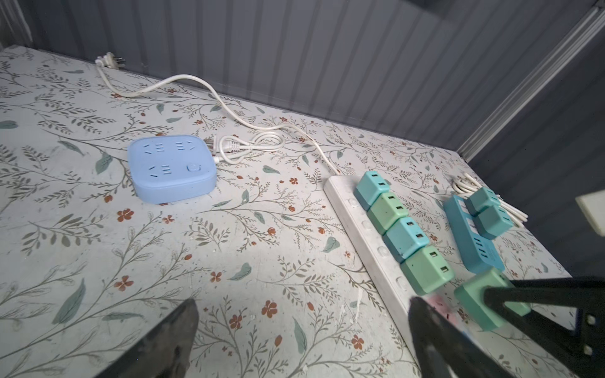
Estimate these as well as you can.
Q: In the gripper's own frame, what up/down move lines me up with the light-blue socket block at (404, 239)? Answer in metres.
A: 0.09 down
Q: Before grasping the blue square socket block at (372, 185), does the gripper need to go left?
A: no
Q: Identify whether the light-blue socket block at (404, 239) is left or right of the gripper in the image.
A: right
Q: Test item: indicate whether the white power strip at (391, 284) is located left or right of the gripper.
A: right
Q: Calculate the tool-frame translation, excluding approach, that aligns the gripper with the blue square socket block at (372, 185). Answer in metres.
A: 0.11 to the right, then 0.05 down
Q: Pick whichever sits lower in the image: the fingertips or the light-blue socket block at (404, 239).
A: the fingertips
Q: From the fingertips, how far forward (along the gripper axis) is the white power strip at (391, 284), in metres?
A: 0.13
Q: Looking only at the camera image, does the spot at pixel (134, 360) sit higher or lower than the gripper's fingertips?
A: lower
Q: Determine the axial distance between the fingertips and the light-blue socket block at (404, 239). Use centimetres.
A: 16
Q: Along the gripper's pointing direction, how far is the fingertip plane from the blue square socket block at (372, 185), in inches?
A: 9
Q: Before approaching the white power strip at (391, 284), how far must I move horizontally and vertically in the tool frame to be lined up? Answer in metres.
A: 0.11 to the right, then 0.13 down
